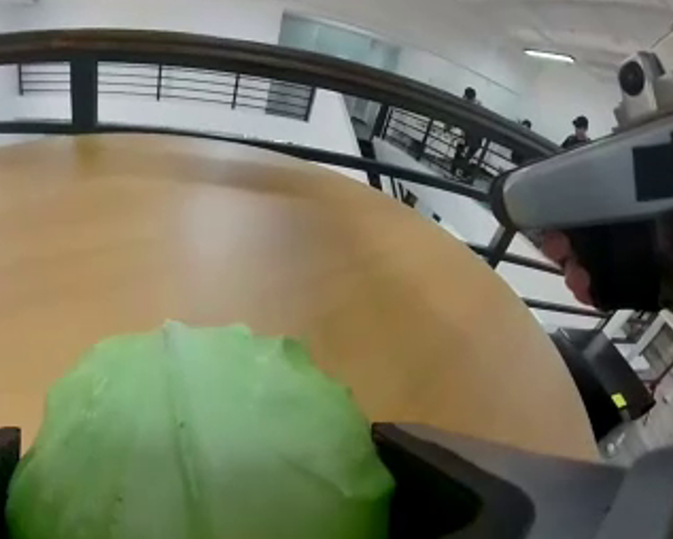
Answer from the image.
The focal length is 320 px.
Q1. Tell me the distance from the camera to the spot at pixel (18, 49).
[a] 1.9 ft
[b] 1.3 ft
A1. b

Q2. Distance of the spot at pixel (158, 209) from the lens?
[a] 0.5 ft
[b] 1.1 ft
A2. b

Q3. Checking: how far is the spot at pixel (300, 41) from my camera right now?
[a] 39.4 ft
[b] 26.7 ft
[c] 18.2 ft
[d] 12.3 ft
A3. c

Q4. Need to know if the spot at pixel (177, 158) is further from the camera than the spot at pixel (177, 96).
[a] No
[b] Yes
A4. a

Q5. Please report the distance between the lens and the spot at pixel (315, 113).
[a] 19.4 ft
[b] 73.9 ft
[c] 37.8 ft
[d] 144.1 ft
A5. a

Q6. What distance is the spot at pixel (11, 105) from the camera at?
[a] 24.0 ft
[b] 12.0 ft
A6. b

Q7. Kindly provide the distance between the spot at pixel (177, 158) and the spot at pixel (158, 209).
[a] 0.7 ft
[b] 1.6 ft
A7. a

Q8. how far apart the spot at pixel (300, 41) and the spot at pixel (315, 113)
[a] 4.8 ft
[b] 2.8 ft
A8. a

